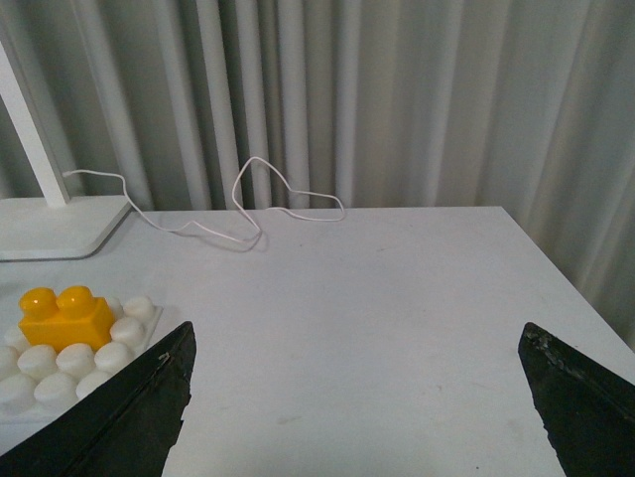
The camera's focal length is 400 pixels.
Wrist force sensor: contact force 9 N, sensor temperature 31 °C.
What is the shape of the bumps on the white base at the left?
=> The bumps are rounded.
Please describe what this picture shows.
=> The picture shows a white tabletop in front of a grey curtain, with a yellow block on a white bumpy base at the left, a thin white cable, part of a white stand, and dark gripper fingers at the lower edges.
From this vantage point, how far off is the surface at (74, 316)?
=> 0.323 meters
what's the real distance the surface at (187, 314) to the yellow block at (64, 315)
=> 0.112 meters
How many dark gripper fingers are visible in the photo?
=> Two dark gripper fingers are visible.
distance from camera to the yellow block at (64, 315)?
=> 0.323 meters
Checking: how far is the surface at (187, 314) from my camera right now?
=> 0.405 meters
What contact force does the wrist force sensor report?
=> 9 N
